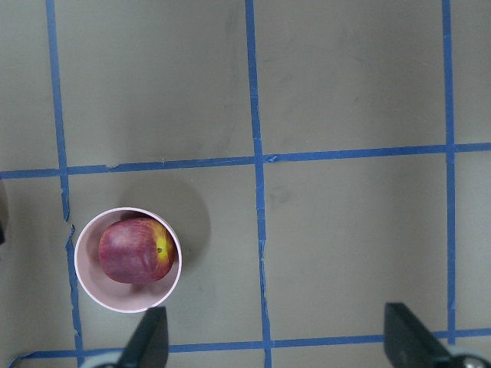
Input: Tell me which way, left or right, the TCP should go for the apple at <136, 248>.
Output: left
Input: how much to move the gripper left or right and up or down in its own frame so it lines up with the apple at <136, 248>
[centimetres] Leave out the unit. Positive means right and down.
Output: (-12.9, 3.1)
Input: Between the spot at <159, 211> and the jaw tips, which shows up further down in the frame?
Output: the jaw tips
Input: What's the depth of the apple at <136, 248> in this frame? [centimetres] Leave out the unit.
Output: 37.2
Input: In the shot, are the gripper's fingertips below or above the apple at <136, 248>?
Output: below
